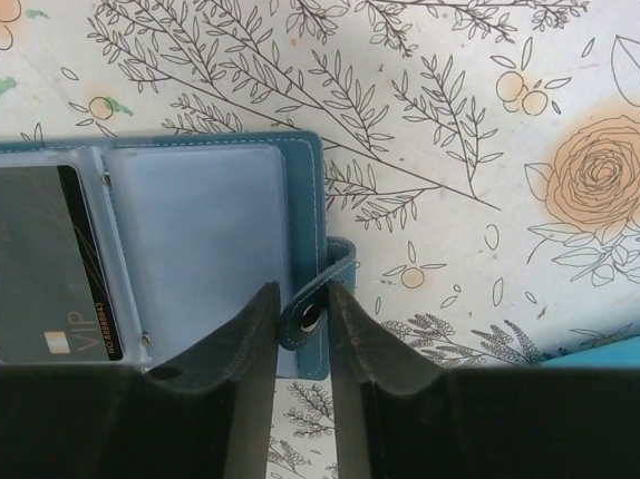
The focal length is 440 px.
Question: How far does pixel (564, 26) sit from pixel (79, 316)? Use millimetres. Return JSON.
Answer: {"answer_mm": 203}

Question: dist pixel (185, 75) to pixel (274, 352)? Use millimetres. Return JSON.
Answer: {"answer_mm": 97}

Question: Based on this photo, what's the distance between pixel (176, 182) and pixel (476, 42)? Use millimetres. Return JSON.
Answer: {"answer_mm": 109}

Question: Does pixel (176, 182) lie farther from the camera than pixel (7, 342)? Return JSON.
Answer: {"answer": false}

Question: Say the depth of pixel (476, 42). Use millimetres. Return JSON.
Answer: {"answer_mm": 140}

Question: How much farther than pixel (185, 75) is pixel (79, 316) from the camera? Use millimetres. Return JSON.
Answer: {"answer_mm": 27}

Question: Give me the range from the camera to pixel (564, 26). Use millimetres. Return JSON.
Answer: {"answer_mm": 137}

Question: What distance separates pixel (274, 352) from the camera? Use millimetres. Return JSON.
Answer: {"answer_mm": 135}

